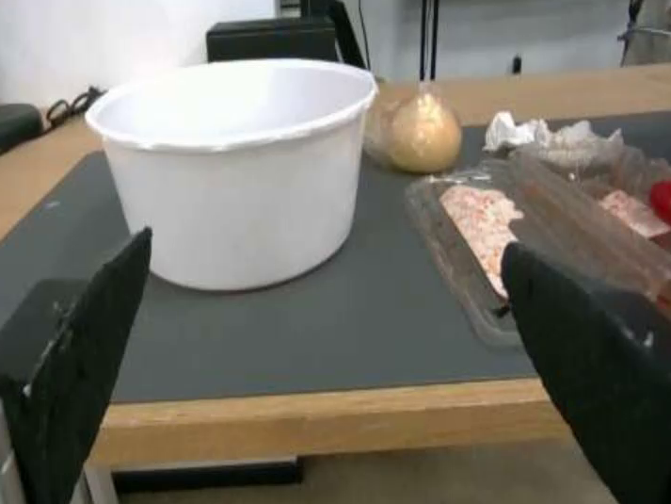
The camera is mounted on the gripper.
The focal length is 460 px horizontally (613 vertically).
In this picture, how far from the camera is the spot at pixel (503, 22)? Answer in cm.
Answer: 298.4 cm, roughly.
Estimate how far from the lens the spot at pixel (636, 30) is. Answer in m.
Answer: I'd say 2.064 m.
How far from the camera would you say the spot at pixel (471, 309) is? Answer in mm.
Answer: About 309 mm from the camera.
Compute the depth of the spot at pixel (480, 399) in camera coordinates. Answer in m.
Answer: Around 0.263 m.
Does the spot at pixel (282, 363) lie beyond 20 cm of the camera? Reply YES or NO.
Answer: YES.
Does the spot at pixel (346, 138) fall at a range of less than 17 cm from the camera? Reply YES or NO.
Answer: NO.
